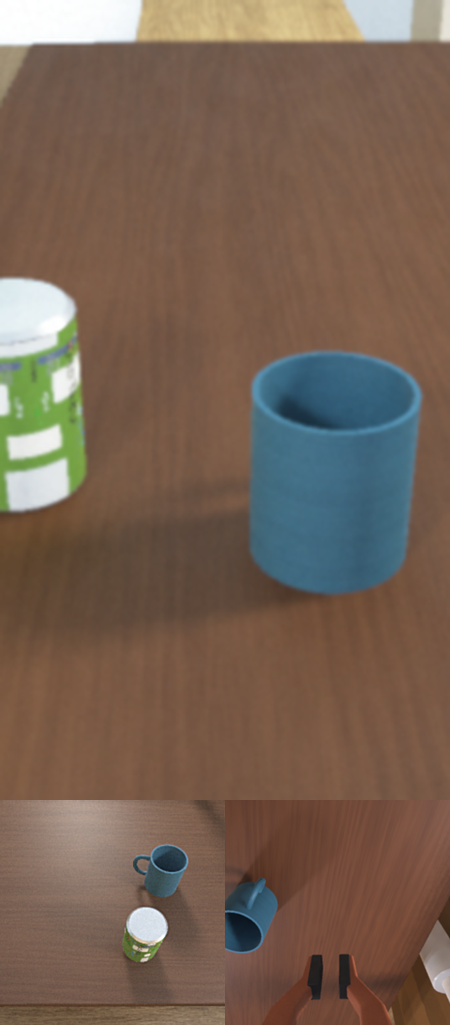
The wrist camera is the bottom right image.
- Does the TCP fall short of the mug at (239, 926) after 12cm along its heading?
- Yes.
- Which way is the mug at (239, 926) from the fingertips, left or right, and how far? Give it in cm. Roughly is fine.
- I'd say 18cm to the left.
